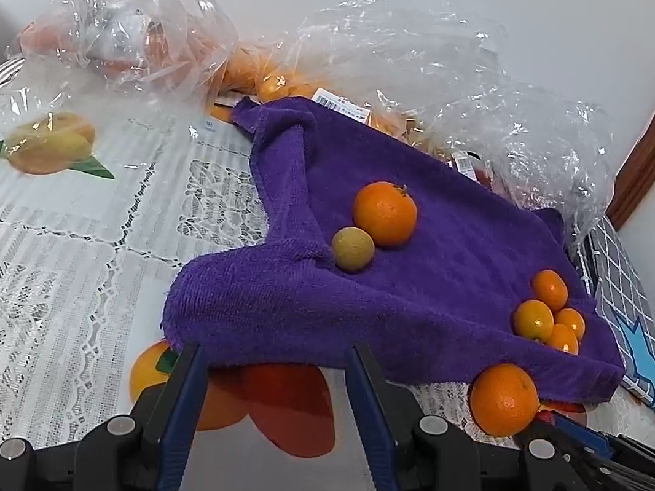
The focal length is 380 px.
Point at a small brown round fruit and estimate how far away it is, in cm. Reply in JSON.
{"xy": [352, 245], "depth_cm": 20.1}
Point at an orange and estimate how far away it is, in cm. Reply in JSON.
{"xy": [502, 398], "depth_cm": 15.8}
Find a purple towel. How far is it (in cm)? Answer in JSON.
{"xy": [448, 281], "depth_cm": 24.9}
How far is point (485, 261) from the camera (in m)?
0.296
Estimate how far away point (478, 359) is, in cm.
17.3
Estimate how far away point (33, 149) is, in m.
0.181
